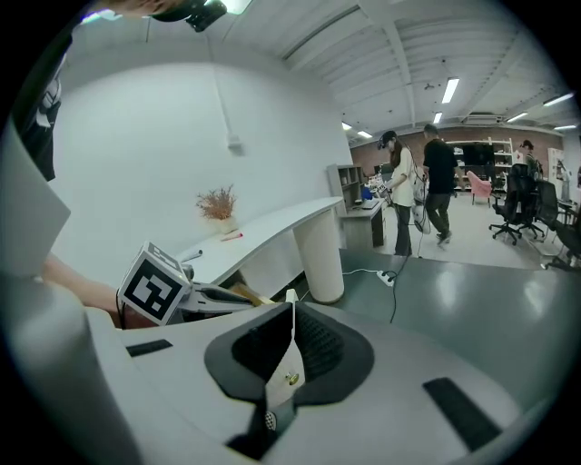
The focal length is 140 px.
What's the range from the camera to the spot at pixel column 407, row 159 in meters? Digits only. 1.153
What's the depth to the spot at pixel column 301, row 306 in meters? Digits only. 0.096
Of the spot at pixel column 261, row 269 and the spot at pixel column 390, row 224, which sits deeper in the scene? spot at pixel column 390, row 224
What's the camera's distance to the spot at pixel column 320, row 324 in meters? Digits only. 0.074
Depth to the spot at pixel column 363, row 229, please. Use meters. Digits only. 1.543
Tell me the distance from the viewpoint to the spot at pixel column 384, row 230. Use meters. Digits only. 2.094
